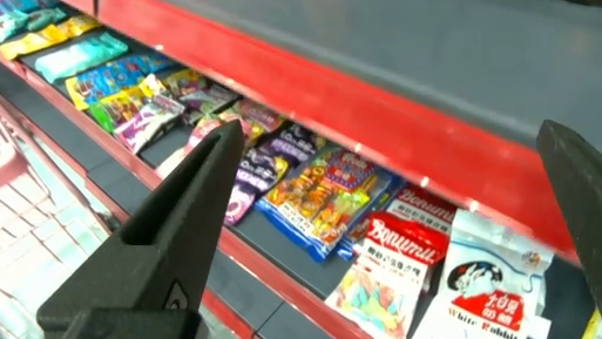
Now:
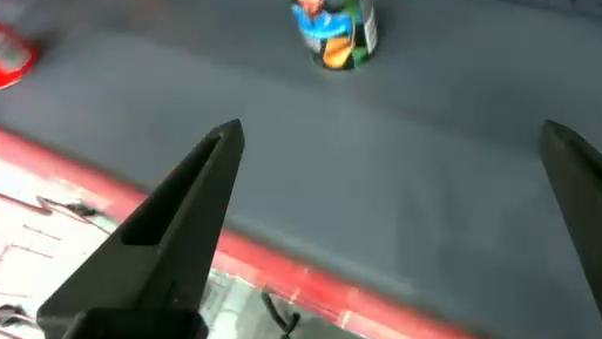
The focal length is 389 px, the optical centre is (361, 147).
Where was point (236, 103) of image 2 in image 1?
[454, 13]
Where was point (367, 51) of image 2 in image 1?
out of view
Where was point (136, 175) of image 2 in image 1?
[327, 45]
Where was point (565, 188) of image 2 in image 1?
on the gripper
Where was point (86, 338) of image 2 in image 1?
on the gripper
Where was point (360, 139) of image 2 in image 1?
out of view
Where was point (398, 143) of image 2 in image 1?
out of view
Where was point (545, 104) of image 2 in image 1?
out of view
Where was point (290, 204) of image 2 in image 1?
[558, 102]
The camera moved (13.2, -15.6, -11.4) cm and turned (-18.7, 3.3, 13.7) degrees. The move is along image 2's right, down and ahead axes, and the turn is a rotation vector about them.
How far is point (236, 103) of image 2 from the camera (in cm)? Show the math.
In image 1: (454, 13)
Lens distortion: small
Without the rotation = (454, 13) rotated by (18.7, -3.3, -13.7) degrees = (389, -171)
Shift in y = -171 - 103 = -274 px
Pixels from centre = -171 - 147 = -318 px
Depth = (focal length * move down - pixels from centre * move ahead) / shift = (389 * (-15.6) - (-318) * (-11.4)) / (-274) = (-6068.4 - 3625.2) / (-274) = -9693.6 / (-274) = 35.4 cm
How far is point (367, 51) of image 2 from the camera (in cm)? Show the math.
In image 1: out of view, so can't triangulate
Depth by eye ~ 34.2 cm
